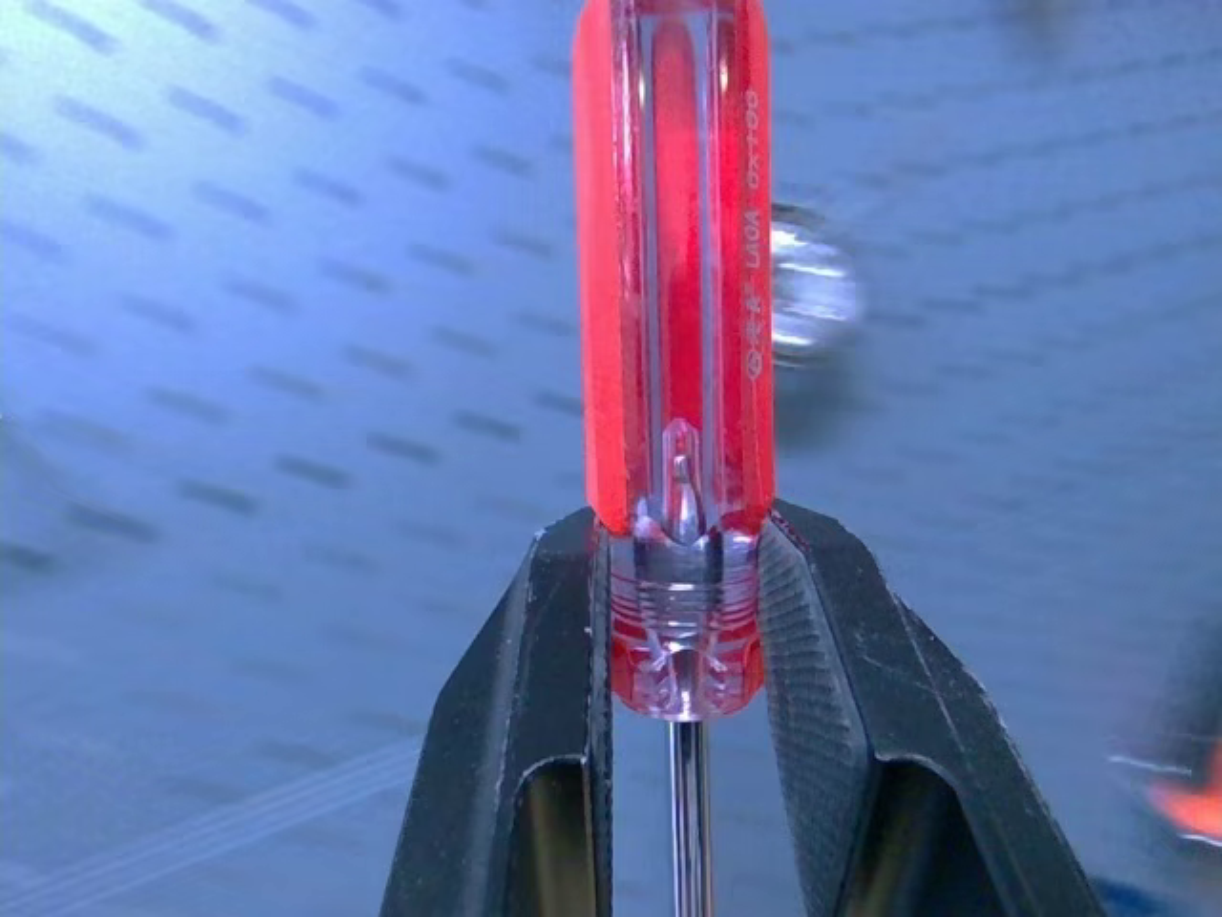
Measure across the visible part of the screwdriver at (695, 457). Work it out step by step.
Physical size ≈ 2.4 cm
Endpoints: (586, 459), (771, 456)
Size in the image = √((771 − 586)² + (459 − 456)²) = 185 px
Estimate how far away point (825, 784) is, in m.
0.07
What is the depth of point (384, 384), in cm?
22.2
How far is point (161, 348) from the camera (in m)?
0.20
